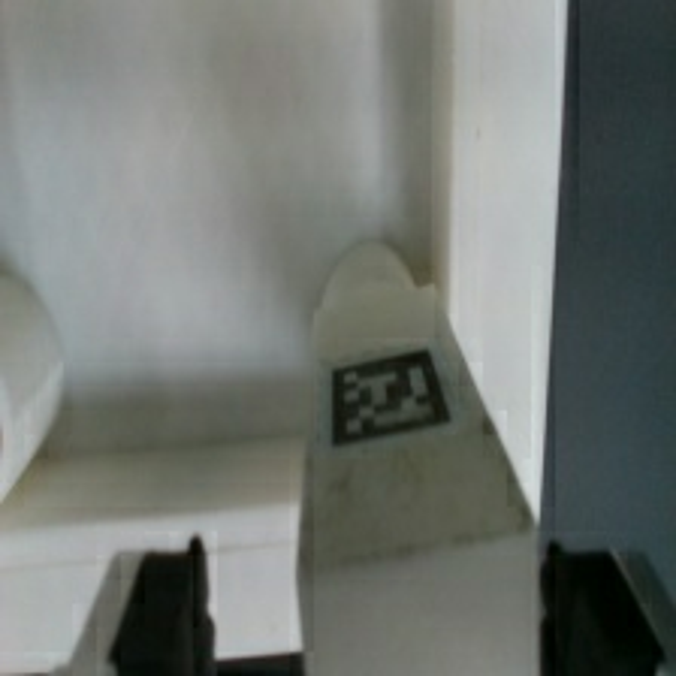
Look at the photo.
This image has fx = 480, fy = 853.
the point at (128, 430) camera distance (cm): 16
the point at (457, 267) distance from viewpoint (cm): 12
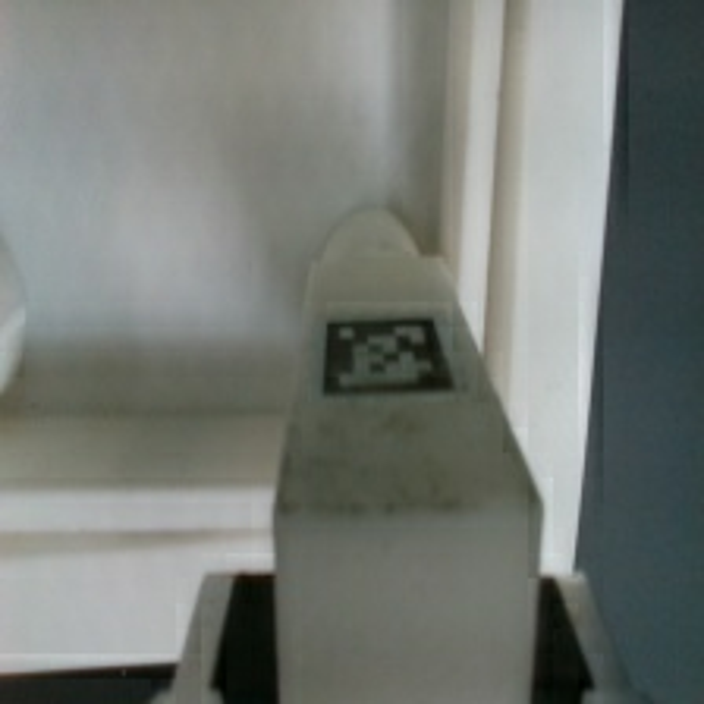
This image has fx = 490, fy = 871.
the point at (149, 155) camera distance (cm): 13
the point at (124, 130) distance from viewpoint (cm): 13
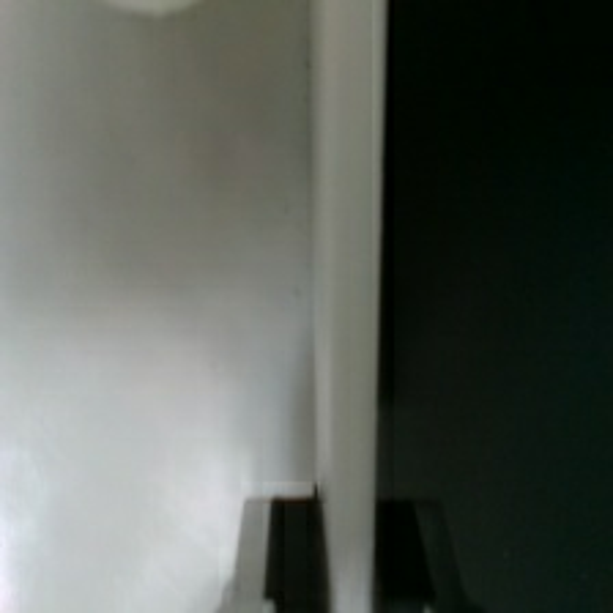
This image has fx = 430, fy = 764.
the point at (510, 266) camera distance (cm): 12
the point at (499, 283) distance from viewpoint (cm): 12
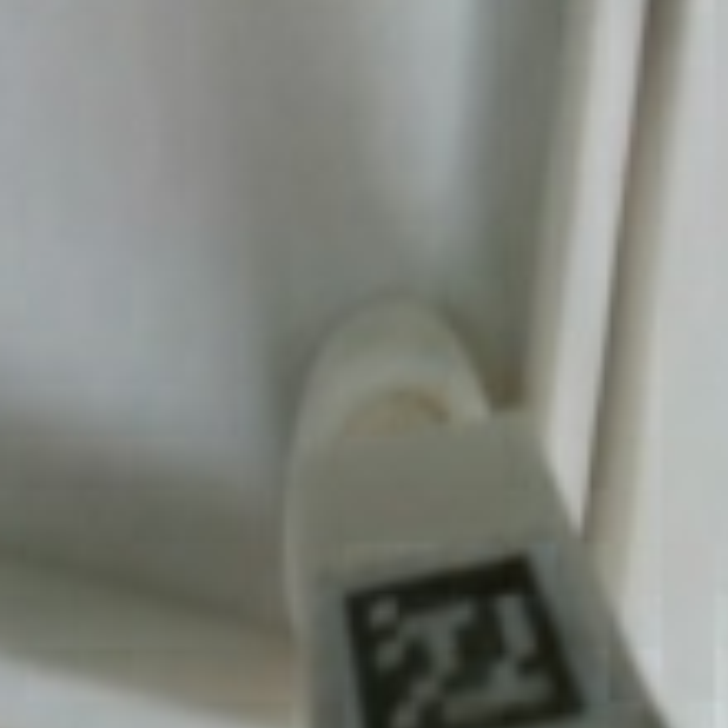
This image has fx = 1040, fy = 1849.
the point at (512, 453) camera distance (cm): 12
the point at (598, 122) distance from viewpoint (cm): 14
